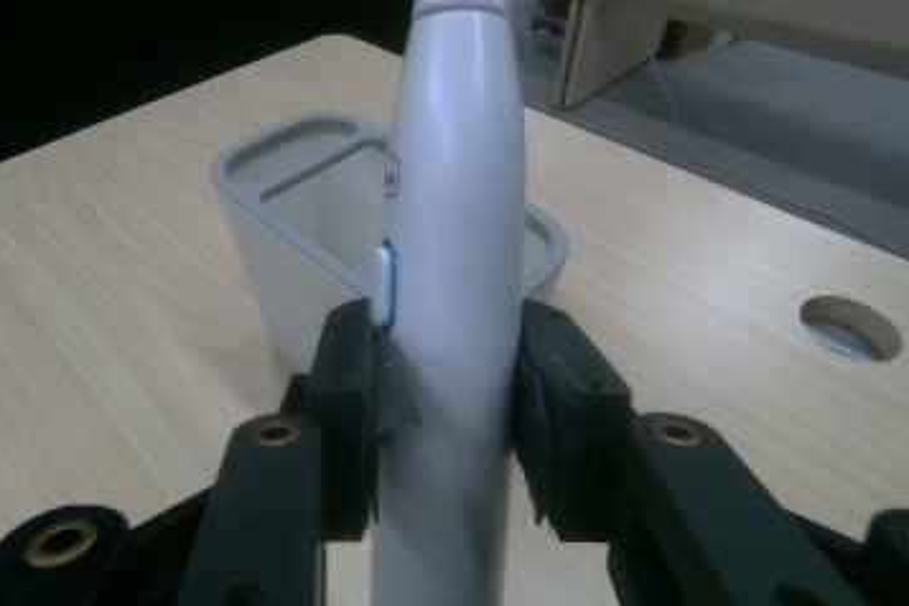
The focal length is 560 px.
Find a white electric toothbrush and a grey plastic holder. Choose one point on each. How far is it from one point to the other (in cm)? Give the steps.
White electric toothbrush: pixel (446, 291), depth ~ 8.5 cm
Grey plastic holder: pixel (299, 176), depth ~ 23.1 cm
Offset in the image plane ~ 7.0 cm
Depth offset = 23.1 - 8.5 = 14.6 cm
Distance = sqrt(offset in the image plane**2 + depth offset**2) = sqrt(7.0**2 + 14.6**2) = 16.2 cm
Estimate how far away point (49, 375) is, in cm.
30.4
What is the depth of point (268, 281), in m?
0.252
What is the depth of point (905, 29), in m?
1.087
